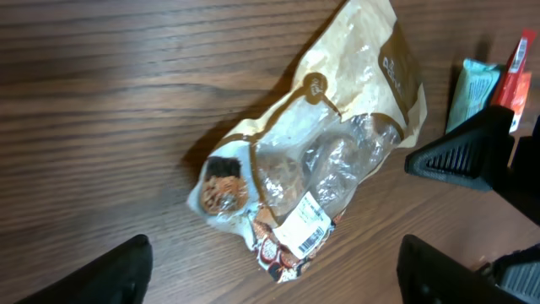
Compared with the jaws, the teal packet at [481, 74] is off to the right.
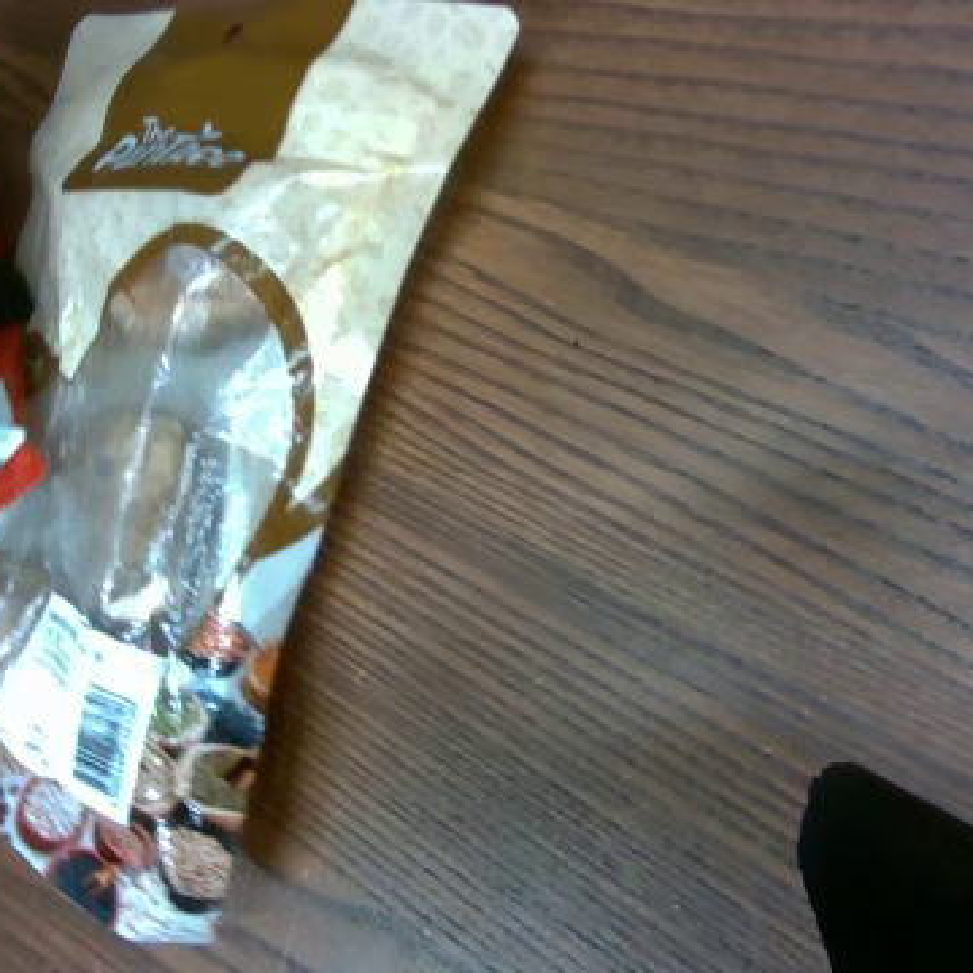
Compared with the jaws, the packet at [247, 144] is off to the left.
